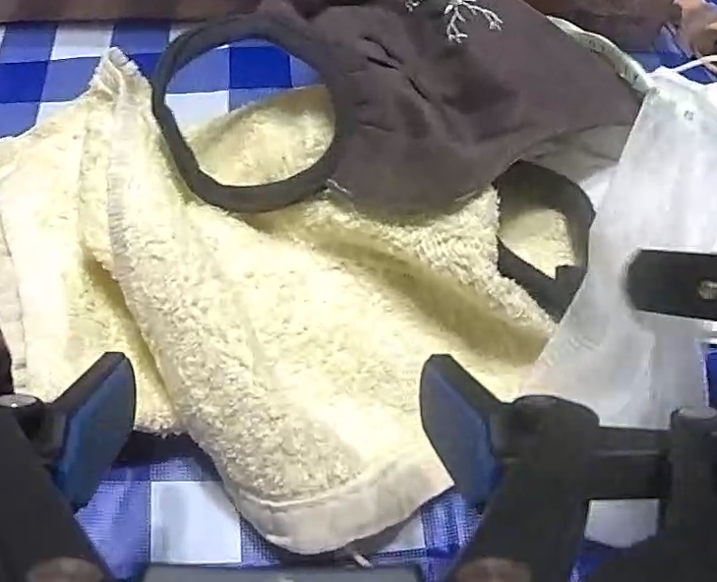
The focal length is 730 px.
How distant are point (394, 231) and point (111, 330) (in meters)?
0.091

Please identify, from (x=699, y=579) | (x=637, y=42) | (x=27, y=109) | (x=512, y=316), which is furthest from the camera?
(x=637, y=42)

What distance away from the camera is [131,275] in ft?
0.642

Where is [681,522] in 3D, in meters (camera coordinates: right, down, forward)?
(0.035, 0.025, 0.070)

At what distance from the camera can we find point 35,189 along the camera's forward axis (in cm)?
23.8

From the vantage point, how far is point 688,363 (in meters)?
0.193

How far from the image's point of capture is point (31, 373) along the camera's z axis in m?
0.189

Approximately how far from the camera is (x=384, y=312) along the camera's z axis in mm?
232

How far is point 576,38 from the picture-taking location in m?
0.258

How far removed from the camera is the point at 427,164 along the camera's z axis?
0.706ft

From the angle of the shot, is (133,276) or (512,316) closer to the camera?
(133,276)

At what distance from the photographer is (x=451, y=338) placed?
9.10 inches

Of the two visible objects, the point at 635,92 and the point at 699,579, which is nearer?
the point at 699,579

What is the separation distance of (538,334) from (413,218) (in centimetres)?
5.1

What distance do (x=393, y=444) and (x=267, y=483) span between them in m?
0.039

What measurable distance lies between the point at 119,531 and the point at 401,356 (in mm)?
103

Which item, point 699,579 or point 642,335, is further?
point 642,335

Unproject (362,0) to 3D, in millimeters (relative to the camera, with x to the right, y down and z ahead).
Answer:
(3, -105, 251)

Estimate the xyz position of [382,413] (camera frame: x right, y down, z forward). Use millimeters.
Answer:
(7, 36, 216)

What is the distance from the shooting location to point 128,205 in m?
0.196

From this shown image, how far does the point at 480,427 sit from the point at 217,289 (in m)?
0.105

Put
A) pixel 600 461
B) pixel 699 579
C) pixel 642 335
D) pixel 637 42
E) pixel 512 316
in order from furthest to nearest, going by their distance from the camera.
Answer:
pixel 637 42 > pixel 512 316 > pixel 642 335 > pixel 600 461 > pixel 699 579

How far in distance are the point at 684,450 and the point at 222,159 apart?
0.202 m
